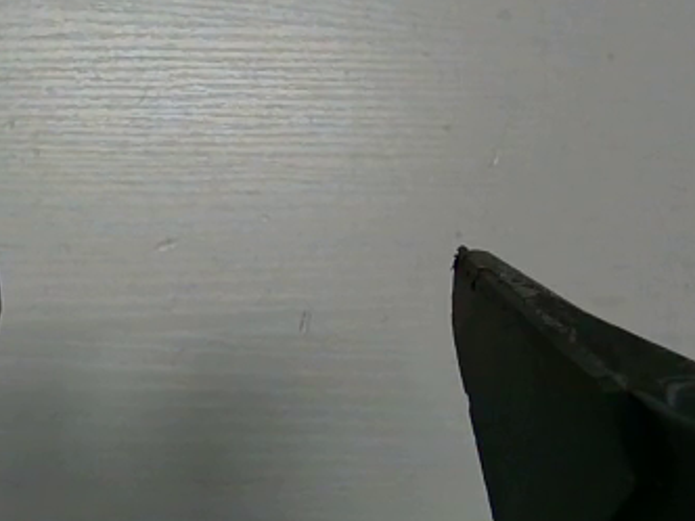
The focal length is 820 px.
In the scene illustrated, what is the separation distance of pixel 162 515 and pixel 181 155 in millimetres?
109

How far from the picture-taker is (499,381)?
0.127 m

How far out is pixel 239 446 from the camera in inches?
10.07

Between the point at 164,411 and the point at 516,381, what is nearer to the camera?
the point at 516,381

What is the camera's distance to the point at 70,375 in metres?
0.242

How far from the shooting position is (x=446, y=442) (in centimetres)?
27.3

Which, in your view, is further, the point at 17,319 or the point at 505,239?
the point at 505,239

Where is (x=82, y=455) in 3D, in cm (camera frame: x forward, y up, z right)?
(24.3, -5.8, -7.9)

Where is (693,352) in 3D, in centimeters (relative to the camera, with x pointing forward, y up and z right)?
(29.7, -3.0, 11.6)

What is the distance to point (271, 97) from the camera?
25.5cm

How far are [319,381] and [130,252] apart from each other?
0.233 ft

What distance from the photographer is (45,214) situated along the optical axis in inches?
9.38

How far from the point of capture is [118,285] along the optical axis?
9.63 inches

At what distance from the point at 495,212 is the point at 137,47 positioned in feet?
0.417

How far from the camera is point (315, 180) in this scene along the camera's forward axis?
260mm

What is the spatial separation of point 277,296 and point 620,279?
117mm

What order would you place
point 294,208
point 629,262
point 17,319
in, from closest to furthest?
1. point 17,319
2. point 294,208
3. point 629,262

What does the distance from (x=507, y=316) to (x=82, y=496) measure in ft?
0.560

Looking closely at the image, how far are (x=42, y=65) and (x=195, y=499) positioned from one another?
139 millimetres

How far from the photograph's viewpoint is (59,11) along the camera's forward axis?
0.237m

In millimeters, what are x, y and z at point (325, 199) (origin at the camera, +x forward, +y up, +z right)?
(261, 19, -7)

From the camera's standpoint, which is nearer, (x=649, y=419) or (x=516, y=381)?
(x=649, y=419)

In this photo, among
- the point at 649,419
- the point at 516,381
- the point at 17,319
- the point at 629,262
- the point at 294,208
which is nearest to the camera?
the point at 649,419
